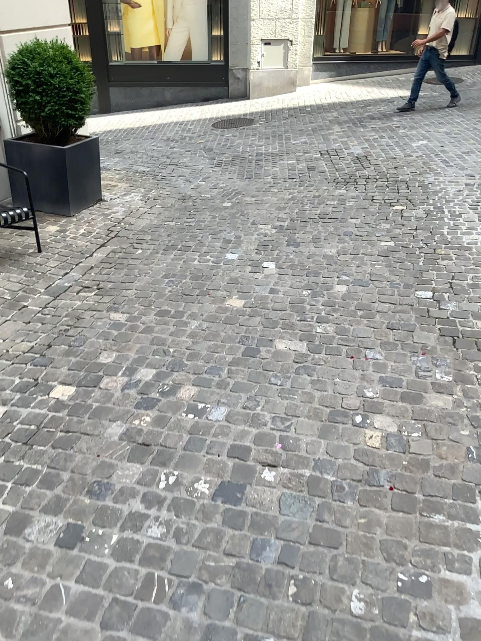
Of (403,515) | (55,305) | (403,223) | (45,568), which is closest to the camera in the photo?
(45,568)

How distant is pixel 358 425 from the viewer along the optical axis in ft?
7.29

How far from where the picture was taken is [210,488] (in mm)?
1945

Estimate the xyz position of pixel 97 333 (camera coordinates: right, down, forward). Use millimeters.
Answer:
(-806, 111, 3025)

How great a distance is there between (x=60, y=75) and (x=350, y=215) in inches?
108

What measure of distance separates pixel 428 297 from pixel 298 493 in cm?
174

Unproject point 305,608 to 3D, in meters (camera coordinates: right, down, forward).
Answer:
(0.19, 0.84, 1.52)

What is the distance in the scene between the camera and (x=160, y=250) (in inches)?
163

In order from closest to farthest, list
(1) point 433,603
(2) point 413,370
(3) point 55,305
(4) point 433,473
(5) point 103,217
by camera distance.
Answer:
1. (1) point 433,603
2. (4) point 433,473
3. (2) point 413,370
4. (3) point 55,305
5. (5) point 103,217

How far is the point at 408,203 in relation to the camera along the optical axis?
489cm

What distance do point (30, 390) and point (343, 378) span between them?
4.91ft

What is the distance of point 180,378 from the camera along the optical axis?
102 inches

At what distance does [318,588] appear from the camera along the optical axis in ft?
5.16

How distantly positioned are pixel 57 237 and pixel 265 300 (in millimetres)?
2071

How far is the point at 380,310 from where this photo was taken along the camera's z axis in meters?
3.10

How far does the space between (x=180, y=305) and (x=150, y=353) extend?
555 mm

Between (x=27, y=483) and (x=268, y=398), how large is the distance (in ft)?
3.43

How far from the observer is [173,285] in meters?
3.55

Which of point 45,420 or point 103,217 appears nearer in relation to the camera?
point 45,420

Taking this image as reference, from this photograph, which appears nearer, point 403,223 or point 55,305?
point 55,305

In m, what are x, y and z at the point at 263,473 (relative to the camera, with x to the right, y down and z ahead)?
(0.09, 0.60, 2.00)

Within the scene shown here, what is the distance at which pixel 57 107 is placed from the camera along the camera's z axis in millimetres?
4477

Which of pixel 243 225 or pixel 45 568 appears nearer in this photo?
pixel 45 568
